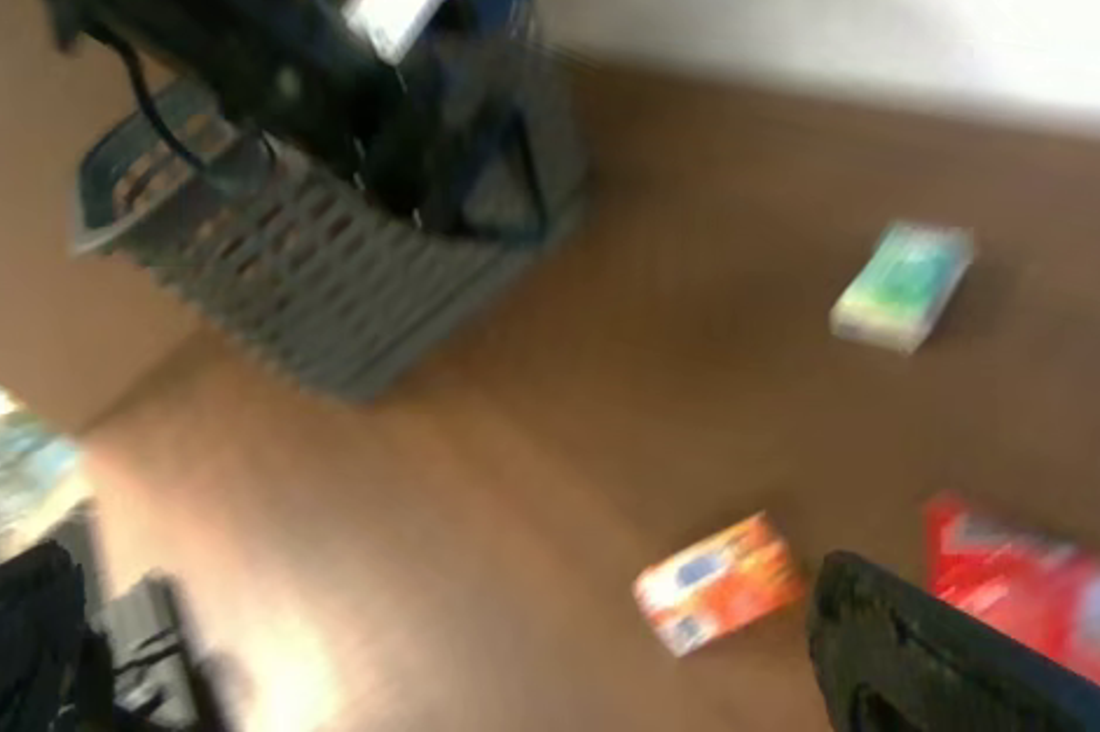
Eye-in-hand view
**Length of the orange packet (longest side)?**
8.0 centimetres.

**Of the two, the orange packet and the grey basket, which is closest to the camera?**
The orange packet.

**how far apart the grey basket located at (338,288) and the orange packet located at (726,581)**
37.5 centimetres.

